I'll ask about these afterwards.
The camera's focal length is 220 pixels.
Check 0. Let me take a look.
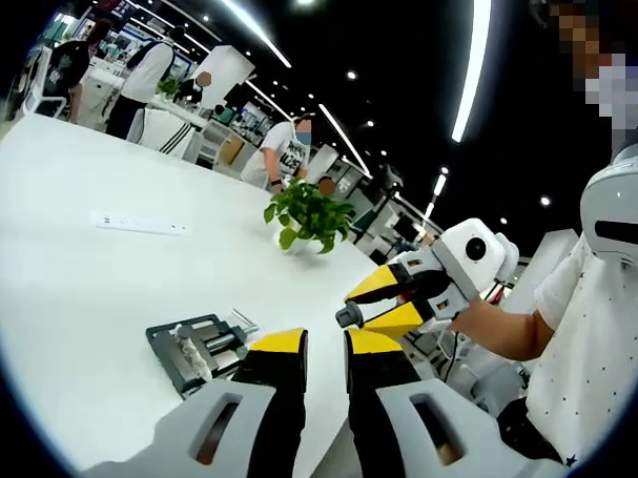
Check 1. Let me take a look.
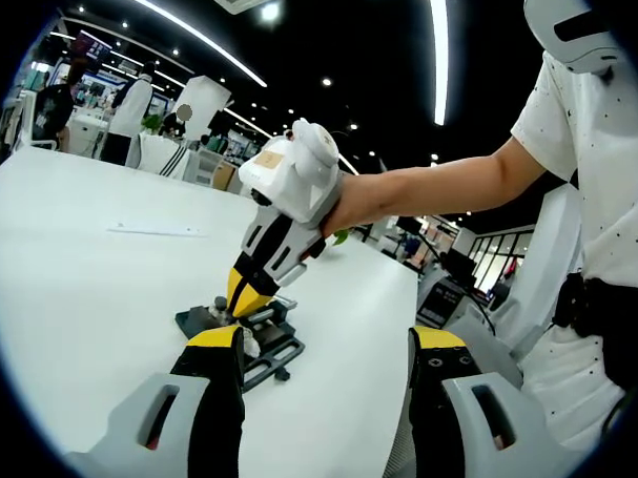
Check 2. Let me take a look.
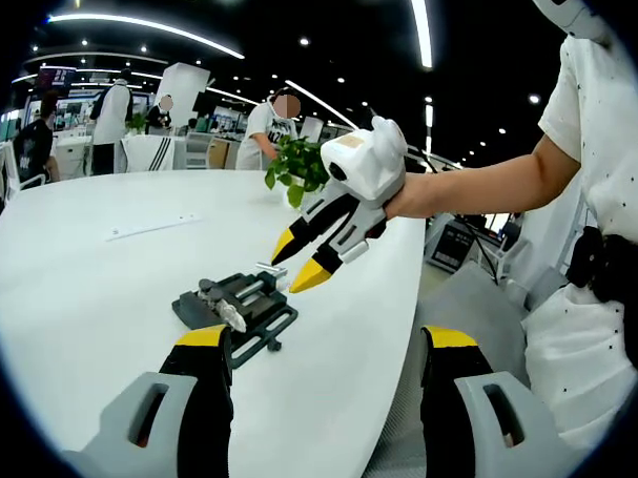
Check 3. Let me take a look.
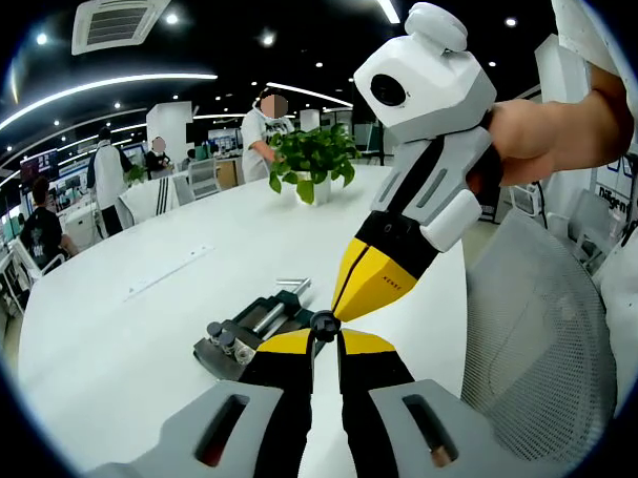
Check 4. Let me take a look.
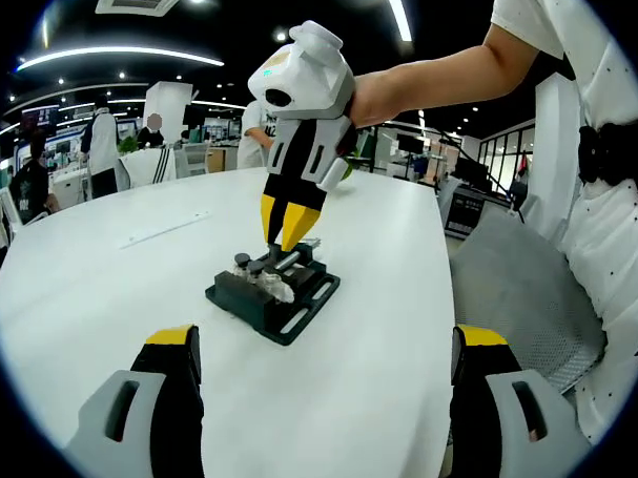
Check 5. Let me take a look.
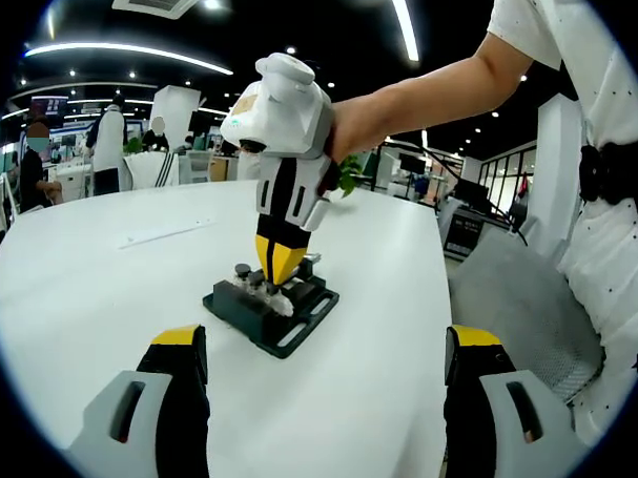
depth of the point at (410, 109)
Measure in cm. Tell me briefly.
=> 18.2 cm or so.
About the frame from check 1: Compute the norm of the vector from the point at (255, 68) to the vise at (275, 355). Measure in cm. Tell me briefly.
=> 489.6 cm
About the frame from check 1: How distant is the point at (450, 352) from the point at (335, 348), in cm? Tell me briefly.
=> Best guess: 32.2 cm.
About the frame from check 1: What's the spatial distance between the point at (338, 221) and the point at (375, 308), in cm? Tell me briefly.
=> 47.0 cm or so.
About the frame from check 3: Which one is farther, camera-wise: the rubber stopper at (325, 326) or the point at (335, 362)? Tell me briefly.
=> The point at (335, 362), it's more distant.
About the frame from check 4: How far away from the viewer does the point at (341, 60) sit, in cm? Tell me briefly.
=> 13.8 cm.
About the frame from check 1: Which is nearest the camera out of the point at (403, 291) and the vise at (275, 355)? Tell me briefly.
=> The closer one is the vise at (275, 355).
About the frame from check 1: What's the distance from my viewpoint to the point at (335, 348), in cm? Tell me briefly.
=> 36.1 cm, roughly.
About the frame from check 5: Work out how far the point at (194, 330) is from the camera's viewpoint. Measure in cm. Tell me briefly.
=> The camera is 8.8 cm from the point at (194, 330).
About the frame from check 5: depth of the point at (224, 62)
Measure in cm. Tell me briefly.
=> It's 307.4 cm away.
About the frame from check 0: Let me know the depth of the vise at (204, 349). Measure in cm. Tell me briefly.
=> Depth: 25.5 cm.
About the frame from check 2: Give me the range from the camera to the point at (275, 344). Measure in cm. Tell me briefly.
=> The camera is 26.3 cm from the point at (275, 344).
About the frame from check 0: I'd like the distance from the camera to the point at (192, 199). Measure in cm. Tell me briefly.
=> Somewhere near 69.9 cm.
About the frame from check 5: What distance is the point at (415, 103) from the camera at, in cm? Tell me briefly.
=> It's roughly 17.8 cm from the lens.
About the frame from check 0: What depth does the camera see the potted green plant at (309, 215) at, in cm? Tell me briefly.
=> That's 81.5 cm.
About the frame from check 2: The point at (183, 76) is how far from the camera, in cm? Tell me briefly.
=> About 357.2 cm from the camera.
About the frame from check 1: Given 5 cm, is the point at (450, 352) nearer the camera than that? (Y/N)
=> N
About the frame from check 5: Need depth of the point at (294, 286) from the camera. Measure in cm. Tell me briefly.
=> Around 29.7 cm.
